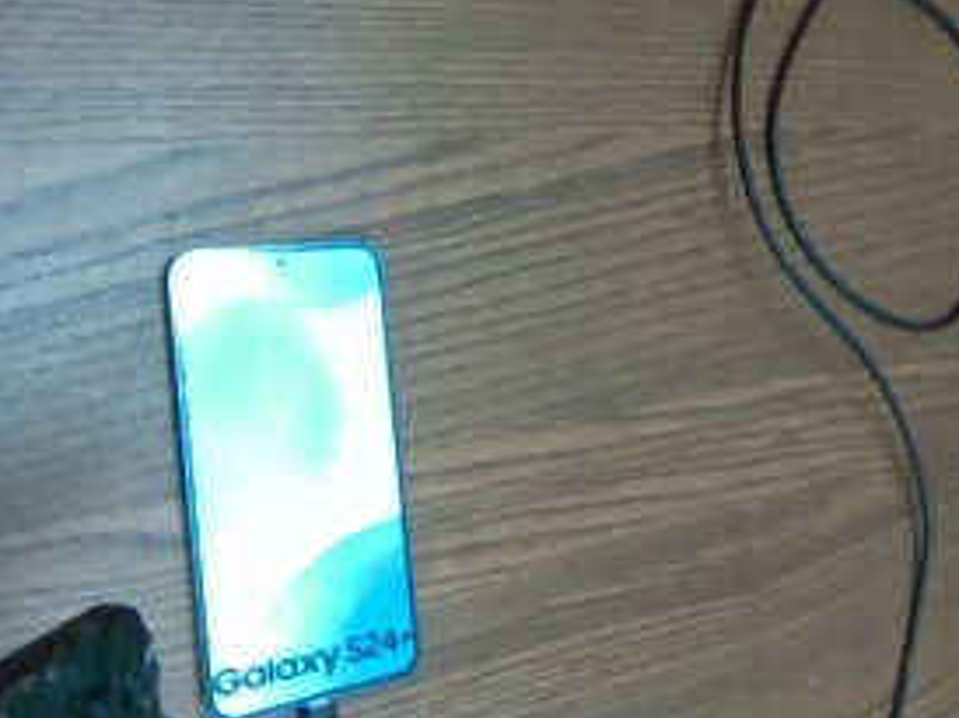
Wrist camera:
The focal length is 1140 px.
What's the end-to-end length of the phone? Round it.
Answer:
Roughly 16 centimeters
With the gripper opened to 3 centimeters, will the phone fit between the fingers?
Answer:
Nope
